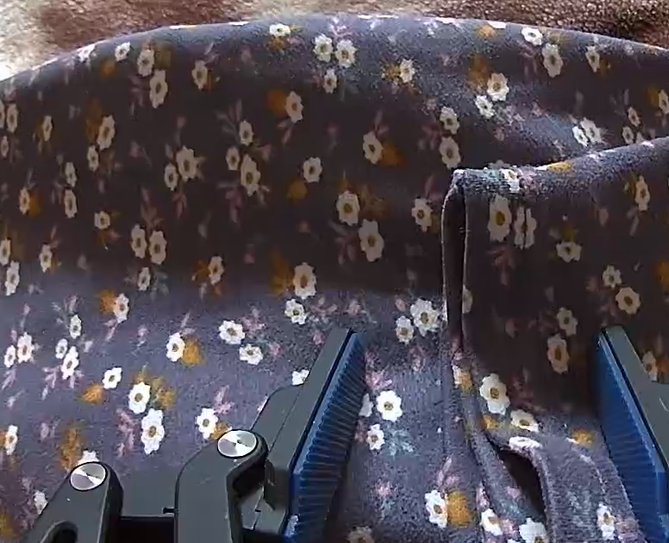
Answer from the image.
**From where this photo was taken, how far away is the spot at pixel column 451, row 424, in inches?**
4.3

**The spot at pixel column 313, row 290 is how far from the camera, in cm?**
13.2

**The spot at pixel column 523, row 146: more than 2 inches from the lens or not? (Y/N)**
Y

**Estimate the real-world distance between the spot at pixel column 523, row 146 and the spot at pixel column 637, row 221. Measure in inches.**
1.4

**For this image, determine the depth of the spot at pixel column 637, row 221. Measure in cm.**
10.5

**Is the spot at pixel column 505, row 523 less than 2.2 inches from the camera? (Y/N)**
N

